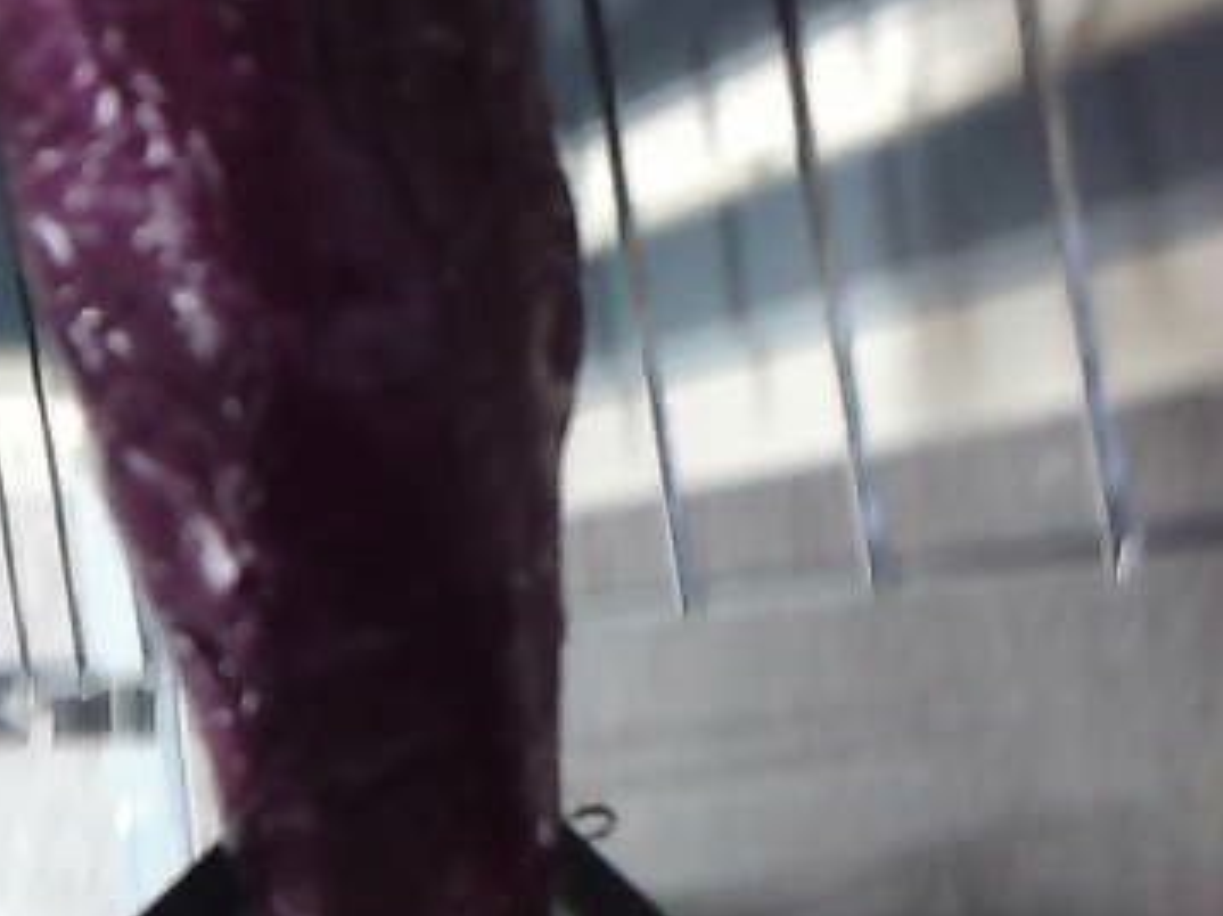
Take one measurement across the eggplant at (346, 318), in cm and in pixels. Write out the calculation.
True size: about 3.3 cm
Edge pixels: (83, 404), (574, 244)
Size in the image = sqrt((574 - 83)^2 + (404 - 244)^2) = 516 px
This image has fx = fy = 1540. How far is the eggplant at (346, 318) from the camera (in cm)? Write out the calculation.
Distance = focal length * true size / size in the image = 1540 * 3.3 / 516 = 9.8 cm
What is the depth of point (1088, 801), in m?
0.209
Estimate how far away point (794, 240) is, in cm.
19.6
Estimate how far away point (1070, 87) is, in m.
0.161
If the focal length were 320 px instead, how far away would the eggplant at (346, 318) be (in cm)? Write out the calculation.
Distance = focal length * true size / size in the image = 320 * 3.3 / 516 = 2.0 cm
